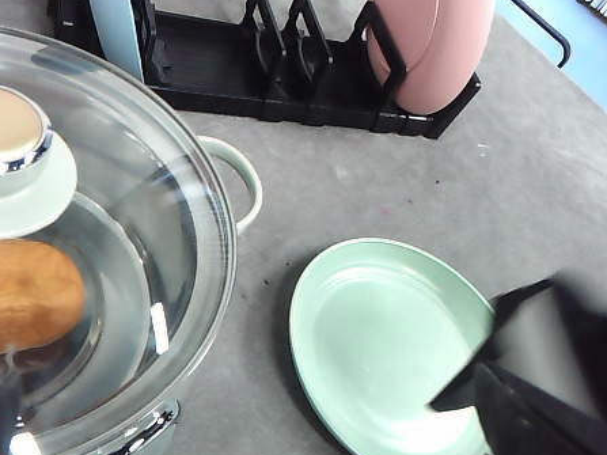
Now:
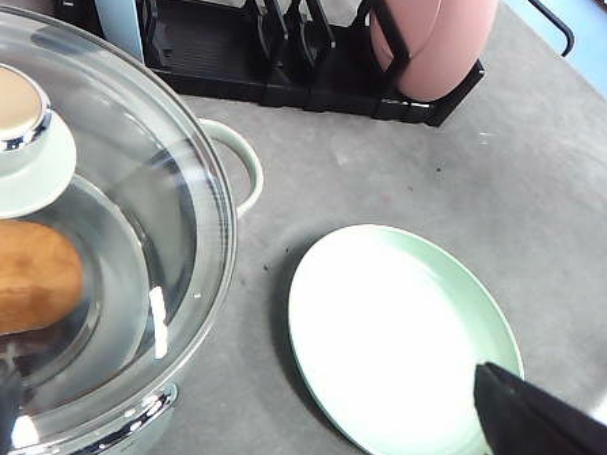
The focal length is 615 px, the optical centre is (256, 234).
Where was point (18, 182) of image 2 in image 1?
[19, 202]
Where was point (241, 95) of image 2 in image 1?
[240, 111]
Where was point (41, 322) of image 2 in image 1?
[42, 340]
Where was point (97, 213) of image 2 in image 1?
[98, 231]
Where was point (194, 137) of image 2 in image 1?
[193, 154]
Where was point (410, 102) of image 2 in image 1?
[408, 115]
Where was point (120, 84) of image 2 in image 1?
[119, 103]
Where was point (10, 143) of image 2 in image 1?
[11, 164]
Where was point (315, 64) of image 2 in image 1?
[313, 79]
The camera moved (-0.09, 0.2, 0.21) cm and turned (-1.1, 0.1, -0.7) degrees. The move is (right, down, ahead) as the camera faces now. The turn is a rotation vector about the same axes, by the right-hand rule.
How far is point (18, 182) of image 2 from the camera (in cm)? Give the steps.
Match in image 1: (19, 202)
Lens distortion: small
Without the rotation = (19, 202) rotated by (1.1, -0.1, 0.7) degrees = (18, 187)
Shift in y = 187 − 182 = 5 px, too small to triangulate
Depth ≈ 24.9 cm
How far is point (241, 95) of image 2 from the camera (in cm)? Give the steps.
Match in image 1: (240, 111)
Lens distortion: small
Without the rotation = (240, 111) rotated by (1.1, -0.1, 0.7) degrees = (240, 98)
Shift in y = 98 − 95 = 3 px, too small to triangulate
Depth ≈ 57.7 cm
